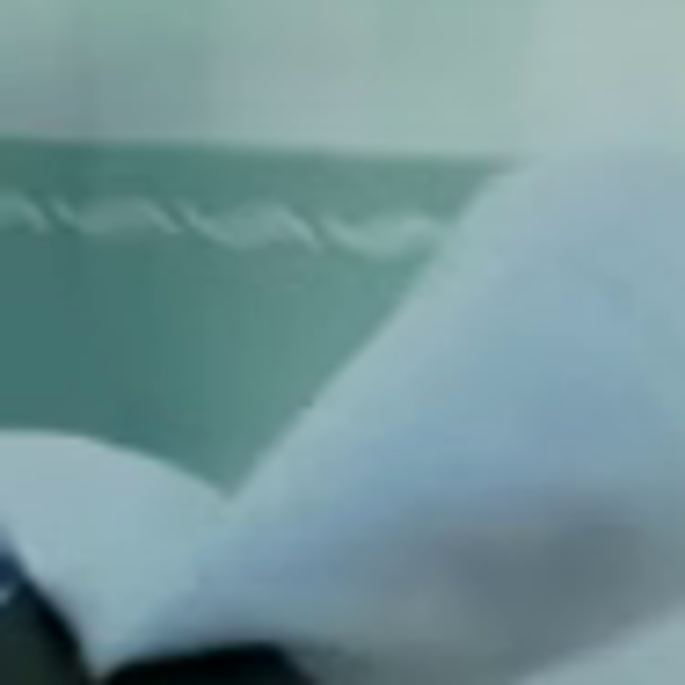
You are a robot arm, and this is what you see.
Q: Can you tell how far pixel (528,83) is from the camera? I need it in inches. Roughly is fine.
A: Depth: 17 inches.
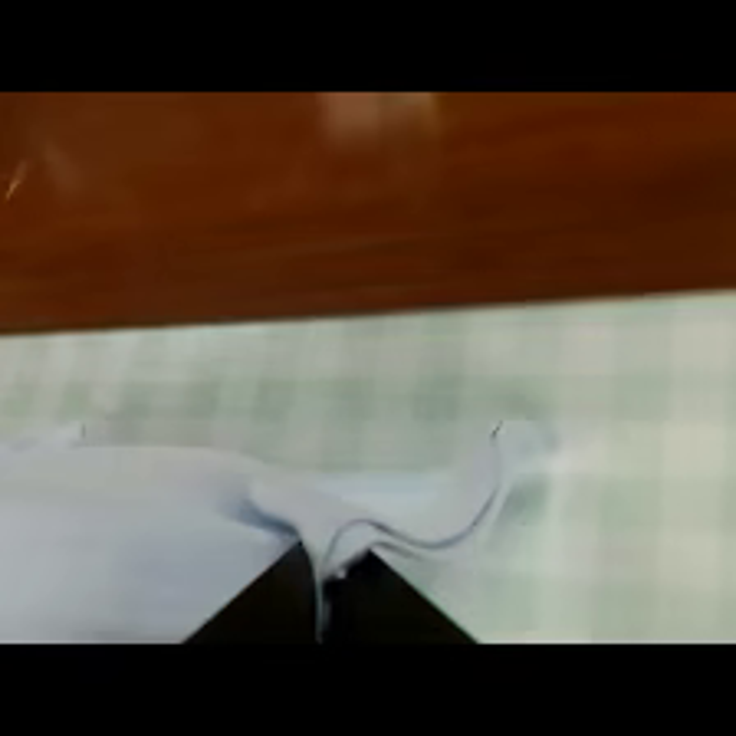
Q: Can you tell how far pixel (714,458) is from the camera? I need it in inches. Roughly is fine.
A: Depth: 21 inches.
